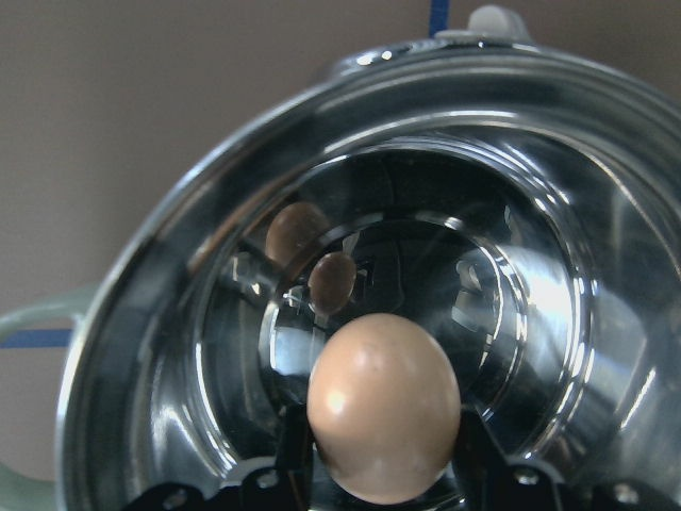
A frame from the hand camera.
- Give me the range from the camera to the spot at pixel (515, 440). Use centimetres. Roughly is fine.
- 25 cm.
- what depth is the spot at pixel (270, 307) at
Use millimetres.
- 222 mm.
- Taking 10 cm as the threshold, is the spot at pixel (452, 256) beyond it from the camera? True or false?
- True.
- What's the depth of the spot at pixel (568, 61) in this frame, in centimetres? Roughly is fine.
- 15 cm.
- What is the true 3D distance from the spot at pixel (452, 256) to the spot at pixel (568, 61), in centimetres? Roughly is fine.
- 12 cm.
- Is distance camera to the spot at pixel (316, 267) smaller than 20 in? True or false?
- True.
